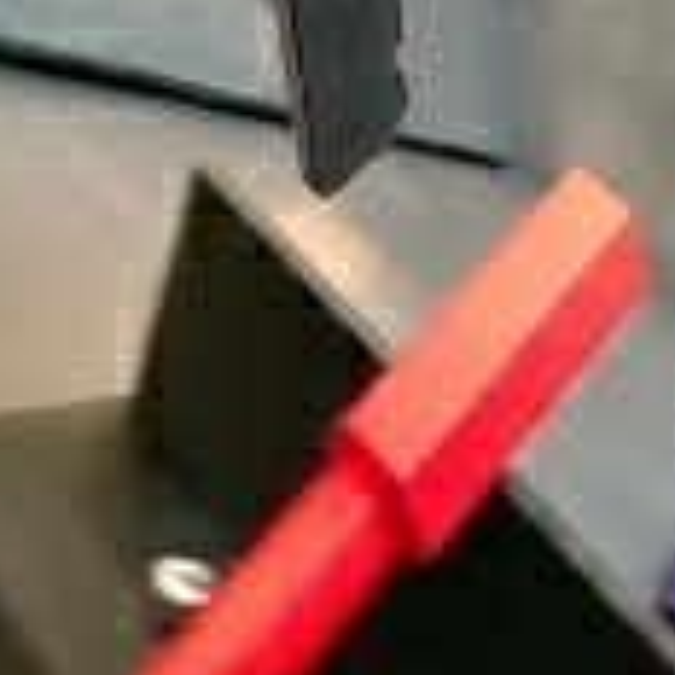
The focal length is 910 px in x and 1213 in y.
Tell me the distance between the camera and the point at [194, 410].
0.192 m.
closest to cam between the point at [2, 258] and the point at [602, 276]?
The point at [602, 276].
Camera distance of the point at [8, 392]?
0.200 m.
Would you say the point at [14, 8] lies more than 0.52 m from where the camera is? Answer yes or no.
No.
